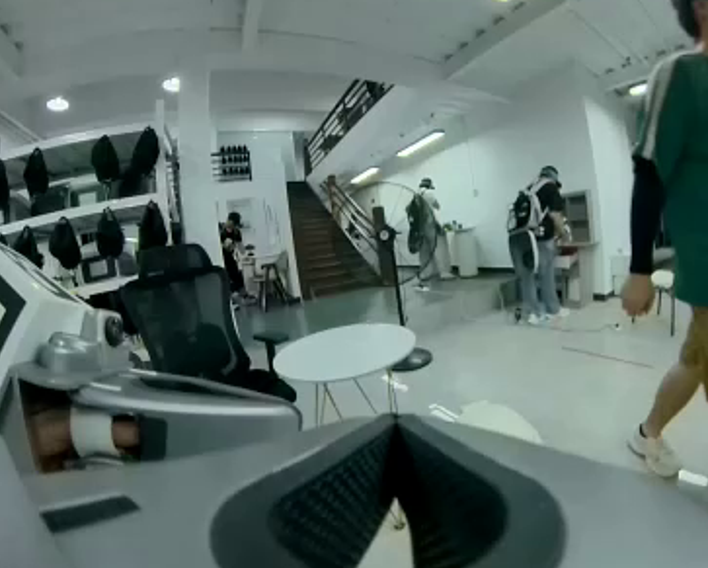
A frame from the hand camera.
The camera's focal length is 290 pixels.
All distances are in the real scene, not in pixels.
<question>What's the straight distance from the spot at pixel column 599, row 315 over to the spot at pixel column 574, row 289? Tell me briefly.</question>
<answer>~0.44 meters</answer>
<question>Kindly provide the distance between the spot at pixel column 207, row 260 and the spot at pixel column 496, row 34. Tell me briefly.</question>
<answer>It's about 2.92 meters.</answer>
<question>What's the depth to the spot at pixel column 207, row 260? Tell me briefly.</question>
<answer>About 1.45 meters from the camera.</answer>
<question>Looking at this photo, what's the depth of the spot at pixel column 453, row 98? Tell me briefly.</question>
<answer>Depth: 3.44 meters.</answer>
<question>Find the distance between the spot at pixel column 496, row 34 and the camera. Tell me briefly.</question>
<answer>Depth: 1.92 meters.</answer>
